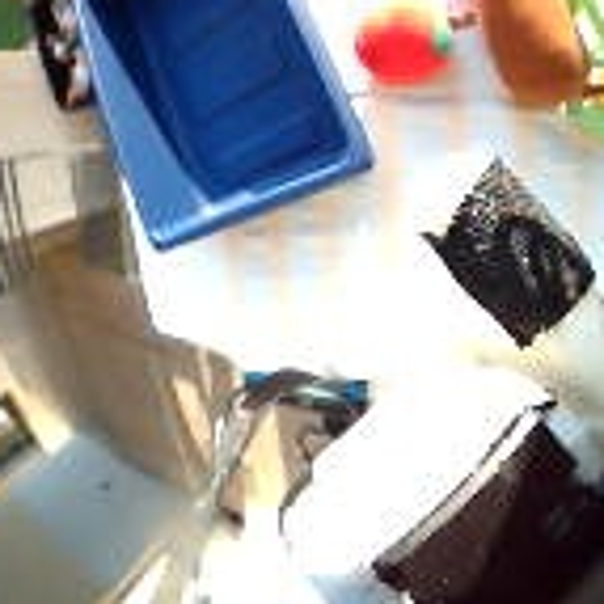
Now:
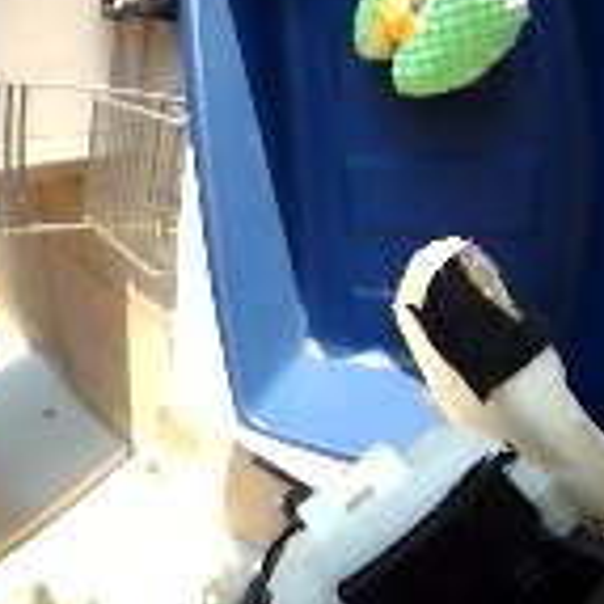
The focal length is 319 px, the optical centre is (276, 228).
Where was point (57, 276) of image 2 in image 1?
[80, 347]
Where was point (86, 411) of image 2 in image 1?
[140, 474]
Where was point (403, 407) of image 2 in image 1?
[253, 200]
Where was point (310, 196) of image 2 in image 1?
[181, 115]
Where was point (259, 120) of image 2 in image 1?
[138, 81]
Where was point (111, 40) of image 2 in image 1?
[73, 113]
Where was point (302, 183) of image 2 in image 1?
[174, 110]
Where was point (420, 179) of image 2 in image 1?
[226, 75]
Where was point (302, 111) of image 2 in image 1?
[164, 73]
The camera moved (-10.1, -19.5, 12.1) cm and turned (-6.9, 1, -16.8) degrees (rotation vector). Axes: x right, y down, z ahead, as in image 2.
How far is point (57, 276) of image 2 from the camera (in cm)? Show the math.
Same point in image 1: (80, 347)
Lens distortion: too large to triangulate
Estimated depth ≈ 231.3 cm
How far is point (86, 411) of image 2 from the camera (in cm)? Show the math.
Same point in image 1: (140, 474)
Lens distortion: too large to triangulate
Estimated depth ≈ 284.7 cm
